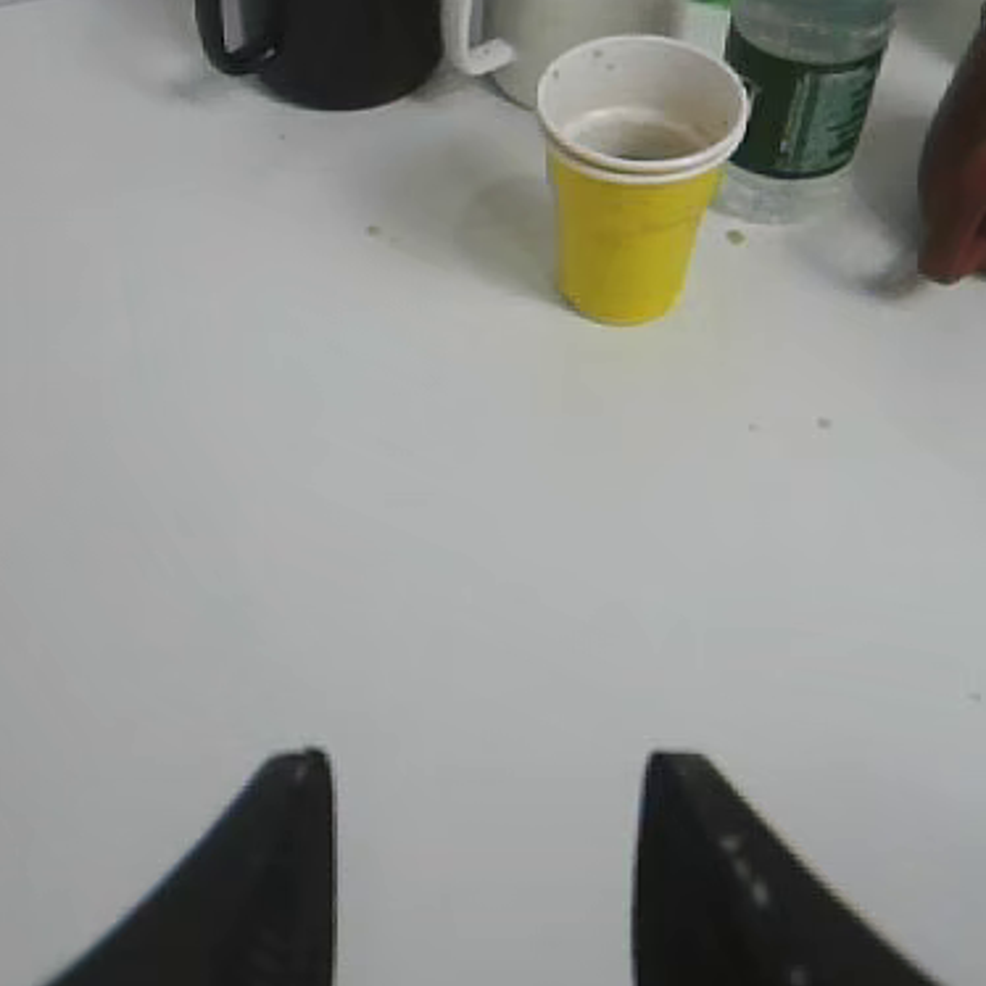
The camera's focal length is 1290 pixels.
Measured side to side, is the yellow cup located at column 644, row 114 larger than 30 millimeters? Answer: yes
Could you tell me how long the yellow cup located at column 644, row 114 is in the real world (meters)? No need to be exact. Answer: Roughly 0.10 meters at its longest.
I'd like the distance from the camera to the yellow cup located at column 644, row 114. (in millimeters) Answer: Looks like 478 millimeters.
